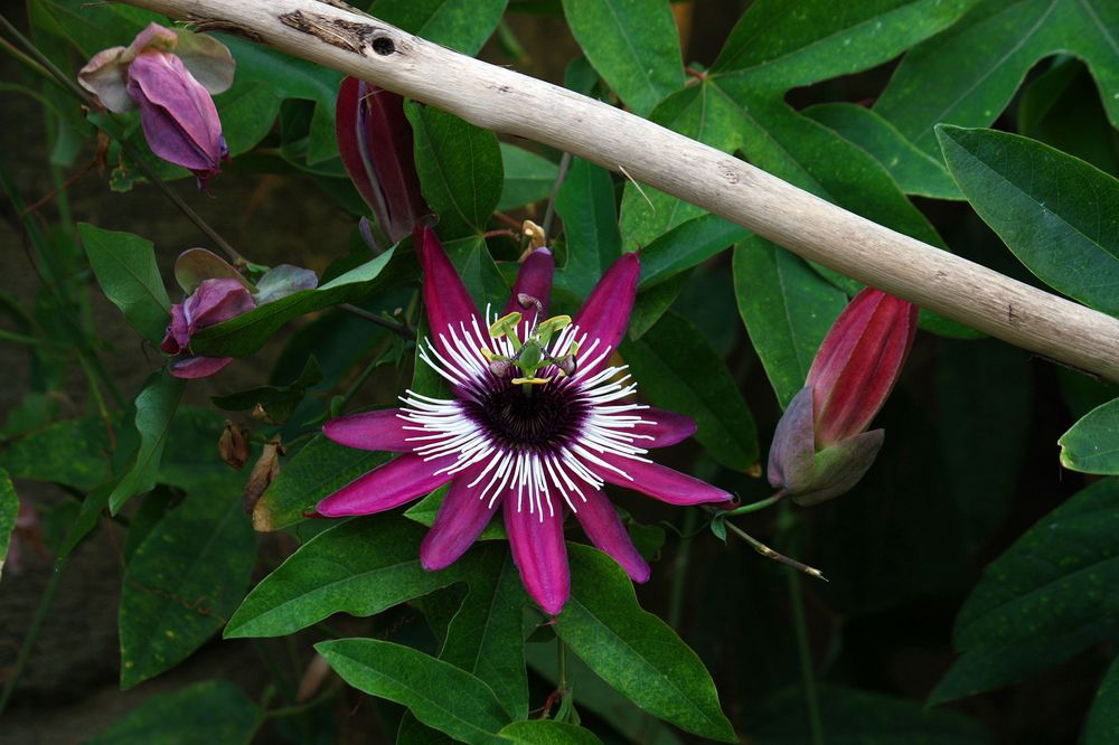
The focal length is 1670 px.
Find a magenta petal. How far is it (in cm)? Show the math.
Location: (386, 487)
Endpoints: (318, 511), (453, 461)
Span in the image = √((453 − 318)² + (511 − 461)²) = 144 px
Physical span ≈ 3.4 cm
Distance from the camera = focal length × physical span ÷ span in the image = 1670 × 3.4 ÷ 144 = 39.4 cm
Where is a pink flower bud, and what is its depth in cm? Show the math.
Location: (842, 401)
Endpoints: (797, 501), (891, 295)
Span in the image = √((891 − 797)² + (501 − 295)²) = 226 px
Physical span ≈ 5.5 cm
Distance from the camera = focal length × physical span ÷ span in the image = 1670 × 5.5 ÷ 226 = 40.6 cm
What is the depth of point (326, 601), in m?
0.395
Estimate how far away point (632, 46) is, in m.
0.483
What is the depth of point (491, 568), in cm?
41.2
